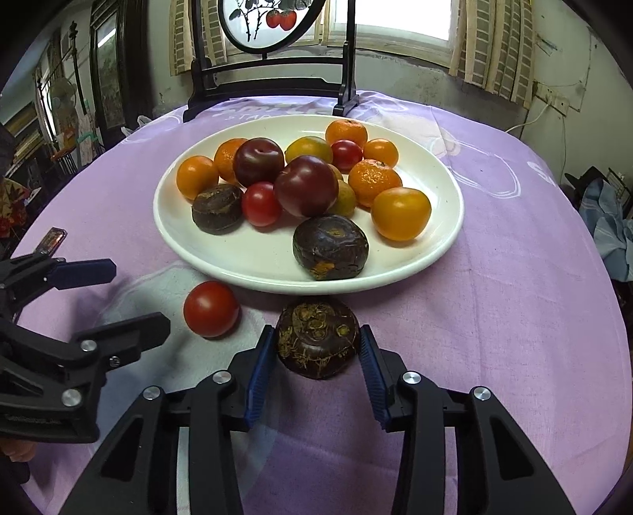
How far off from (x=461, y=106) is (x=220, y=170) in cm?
104.0

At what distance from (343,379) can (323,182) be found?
107 millimetres

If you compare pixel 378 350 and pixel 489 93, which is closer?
pixel 378 350

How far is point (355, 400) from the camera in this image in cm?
10.6

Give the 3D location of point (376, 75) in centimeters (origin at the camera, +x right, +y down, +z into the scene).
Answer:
(24.3, -80.1, 75.0)

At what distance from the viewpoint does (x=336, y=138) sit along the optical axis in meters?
0.227

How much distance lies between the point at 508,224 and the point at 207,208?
0.267 meters

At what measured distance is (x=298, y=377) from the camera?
0.372 feet

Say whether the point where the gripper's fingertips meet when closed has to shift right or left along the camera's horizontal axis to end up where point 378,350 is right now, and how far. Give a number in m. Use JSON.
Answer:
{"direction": "right", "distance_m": 0.024}

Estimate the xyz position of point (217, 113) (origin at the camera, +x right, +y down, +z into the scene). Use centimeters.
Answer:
(-20.5, -31.8, 39.3)

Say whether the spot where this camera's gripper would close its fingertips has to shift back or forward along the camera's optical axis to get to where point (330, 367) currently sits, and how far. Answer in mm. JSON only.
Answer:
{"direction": "back", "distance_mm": 25}

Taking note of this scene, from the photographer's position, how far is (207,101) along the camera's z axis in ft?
1.427

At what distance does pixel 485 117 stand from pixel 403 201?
1.035 meters

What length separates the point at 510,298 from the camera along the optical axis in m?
0.137

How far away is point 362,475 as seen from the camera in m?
0.081

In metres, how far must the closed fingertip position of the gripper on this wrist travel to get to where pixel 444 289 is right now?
0.086

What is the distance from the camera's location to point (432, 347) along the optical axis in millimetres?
121

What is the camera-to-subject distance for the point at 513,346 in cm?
11.4

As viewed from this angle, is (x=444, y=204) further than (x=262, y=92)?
No

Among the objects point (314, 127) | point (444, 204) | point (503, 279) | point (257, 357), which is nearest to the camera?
point (257, 357)

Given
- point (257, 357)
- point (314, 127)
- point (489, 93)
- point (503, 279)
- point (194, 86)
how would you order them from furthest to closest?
point (489, 93) → point (194, 86) → point (314, 127) → point (503, 279) → point (257, 357)

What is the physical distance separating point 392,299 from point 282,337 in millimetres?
70

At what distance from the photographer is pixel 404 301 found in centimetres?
14.1

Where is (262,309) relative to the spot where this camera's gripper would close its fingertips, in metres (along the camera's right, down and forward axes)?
(-0.033, -0.014, 0.007)

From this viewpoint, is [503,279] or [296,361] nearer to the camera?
[296,361]

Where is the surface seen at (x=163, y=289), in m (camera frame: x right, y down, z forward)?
(-0.107, 0.014, 0.144)

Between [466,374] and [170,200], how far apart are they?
0.236m
